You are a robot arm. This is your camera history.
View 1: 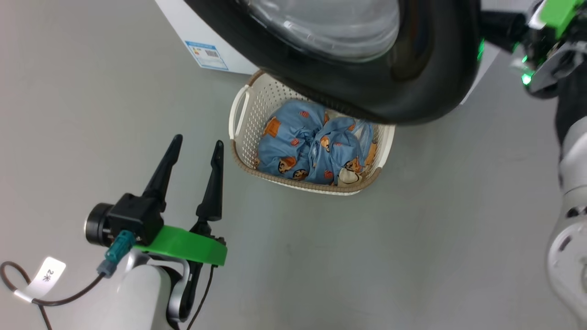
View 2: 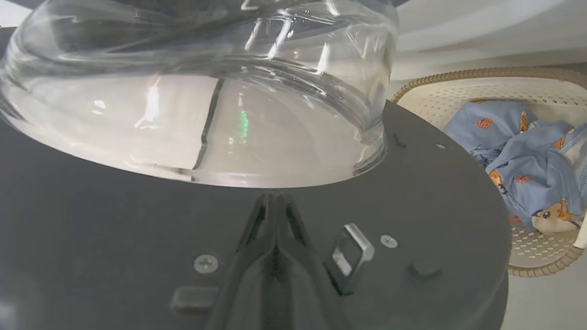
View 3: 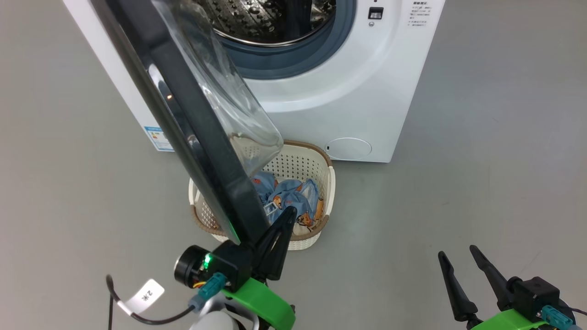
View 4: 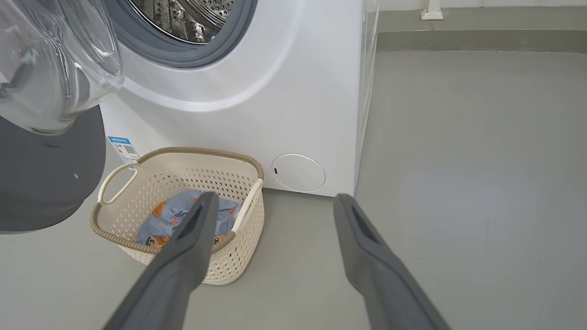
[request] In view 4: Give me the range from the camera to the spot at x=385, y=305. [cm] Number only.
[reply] 6.8
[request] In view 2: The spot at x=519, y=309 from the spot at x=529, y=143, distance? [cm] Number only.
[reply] 26.3
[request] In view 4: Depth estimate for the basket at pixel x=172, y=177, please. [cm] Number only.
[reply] 61.5
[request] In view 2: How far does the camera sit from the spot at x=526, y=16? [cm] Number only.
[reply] 24.0
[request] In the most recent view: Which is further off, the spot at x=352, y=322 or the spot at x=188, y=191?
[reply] spot at x=188, y=191
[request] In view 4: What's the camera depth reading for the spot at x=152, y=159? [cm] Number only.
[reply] 58.2
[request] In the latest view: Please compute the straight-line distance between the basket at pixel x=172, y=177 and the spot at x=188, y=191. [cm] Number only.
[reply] 4.7
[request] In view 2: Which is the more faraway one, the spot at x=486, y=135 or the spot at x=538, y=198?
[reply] spot at x=486, y=135
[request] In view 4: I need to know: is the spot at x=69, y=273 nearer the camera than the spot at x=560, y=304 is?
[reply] no
